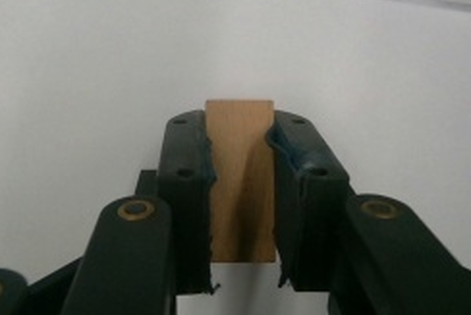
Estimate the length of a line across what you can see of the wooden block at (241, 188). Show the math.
True size: about 3.9 cm
Edges: (240, 101), (242, 261)
Size in the image = sqrt((242 - 240)^2 + (261 - 101)^2) = 160 px
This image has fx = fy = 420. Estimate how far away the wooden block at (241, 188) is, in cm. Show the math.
Distance = focal length * true size / size in the image = 420 * 3.9 / 160 = 10.2 cm
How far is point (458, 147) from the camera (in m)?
0.114
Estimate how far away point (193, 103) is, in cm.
11.4
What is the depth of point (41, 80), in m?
0.115
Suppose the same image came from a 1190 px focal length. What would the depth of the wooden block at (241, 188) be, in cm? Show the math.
Distance = focal length * true size / size in the image = 1190 * 3.9 / 160 = 29.0 cm
